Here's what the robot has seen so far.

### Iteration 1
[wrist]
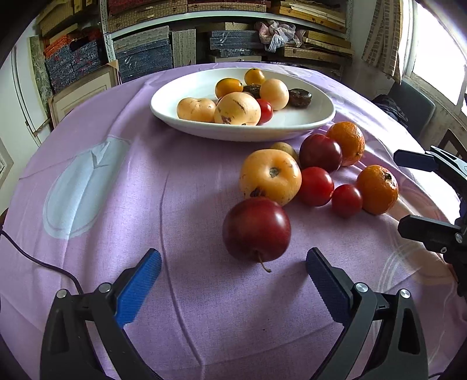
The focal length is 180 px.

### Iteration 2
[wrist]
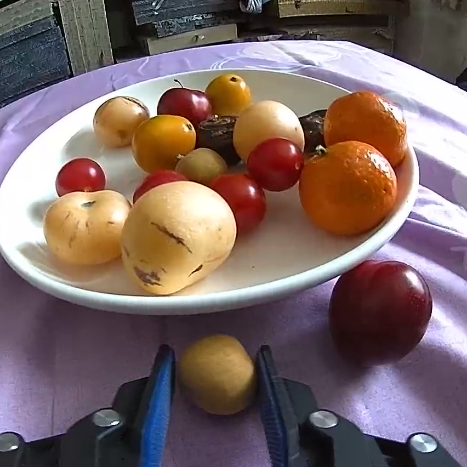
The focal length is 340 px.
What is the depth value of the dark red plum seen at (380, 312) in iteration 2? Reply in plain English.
The camera is separated from the dark red plum seen at (380, 312) in iteration 2 by 103 mm.
